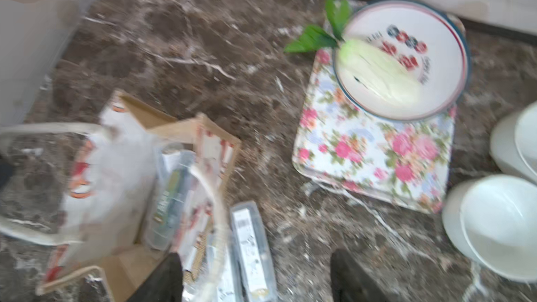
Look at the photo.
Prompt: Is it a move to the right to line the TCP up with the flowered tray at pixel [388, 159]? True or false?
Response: true

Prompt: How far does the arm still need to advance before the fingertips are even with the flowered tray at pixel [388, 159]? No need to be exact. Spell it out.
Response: twenty-four centimetres

